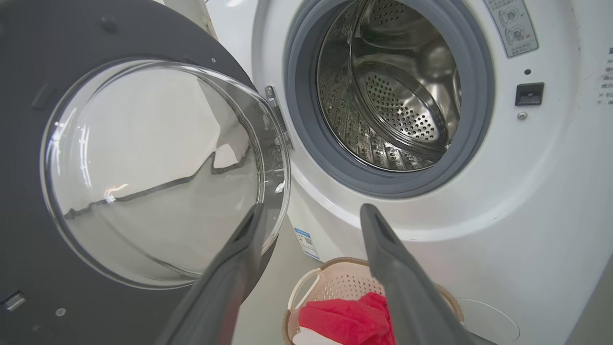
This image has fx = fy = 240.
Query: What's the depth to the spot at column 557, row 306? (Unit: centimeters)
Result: Approximately 26.2 centimeters.
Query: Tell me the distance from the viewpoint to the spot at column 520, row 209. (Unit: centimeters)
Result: Depth: 24.8 centimeters.
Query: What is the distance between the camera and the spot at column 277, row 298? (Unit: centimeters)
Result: That's 58.7 centimeters.
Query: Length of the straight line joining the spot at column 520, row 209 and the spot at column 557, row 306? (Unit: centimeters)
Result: 13.8 centimeters or so.
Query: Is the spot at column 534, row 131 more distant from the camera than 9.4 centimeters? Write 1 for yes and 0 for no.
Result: 1
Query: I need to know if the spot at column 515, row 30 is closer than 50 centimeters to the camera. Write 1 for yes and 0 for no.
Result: 1
